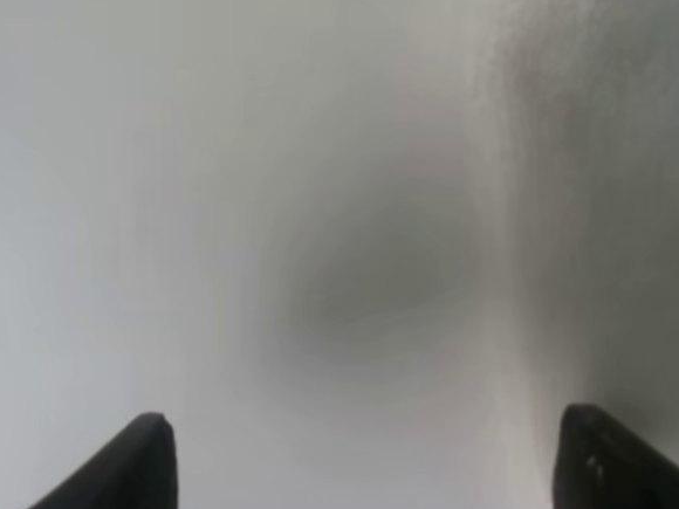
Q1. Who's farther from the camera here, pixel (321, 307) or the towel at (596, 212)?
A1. pixel (321, 307)

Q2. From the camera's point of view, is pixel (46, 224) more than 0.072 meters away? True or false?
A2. True.

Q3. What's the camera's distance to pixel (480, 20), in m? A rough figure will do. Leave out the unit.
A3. 0.13

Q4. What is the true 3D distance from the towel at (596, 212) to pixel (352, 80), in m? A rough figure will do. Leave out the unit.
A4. 0.05

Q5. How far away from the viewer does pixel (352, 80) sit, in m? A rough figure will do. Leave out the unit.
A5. 0.14

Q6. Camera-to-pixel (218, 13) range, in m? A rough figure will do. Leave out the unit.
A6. 0.14

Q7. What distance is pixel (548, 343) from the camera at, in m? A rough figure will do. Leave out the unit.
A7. 0.14

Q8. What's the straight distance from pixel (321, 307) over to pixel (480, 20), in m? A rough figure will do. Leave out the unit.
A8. 0.06

